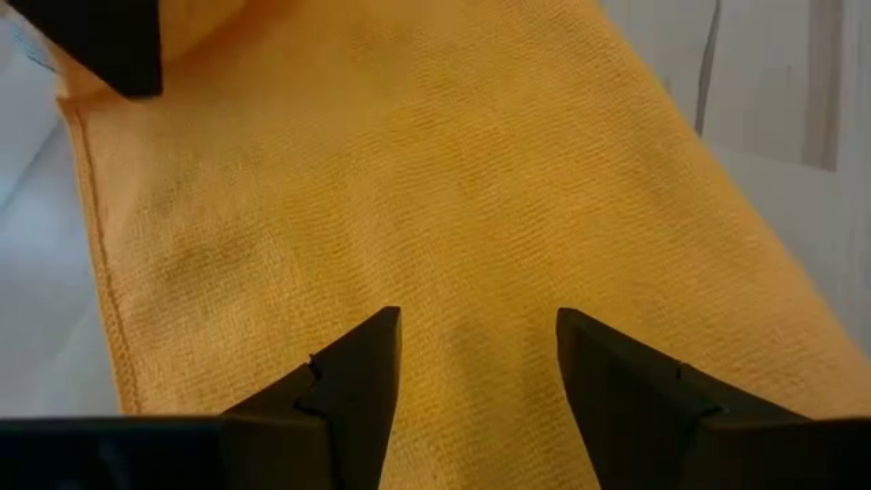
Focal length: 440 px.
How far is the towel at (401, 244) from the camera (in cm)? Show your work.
Physical size ≈ 21.3 cm
Edges: (90, 244), (780, 244)
Apparent size = 780 - 90 = 690 px
Depth = focal length · physical size / apparent size = 440 · 21.3 / 690 = 13.6 cm
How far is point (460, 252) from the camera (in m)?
0.122
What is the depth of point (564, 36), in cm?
15.1
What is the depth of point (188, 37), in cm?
15.3
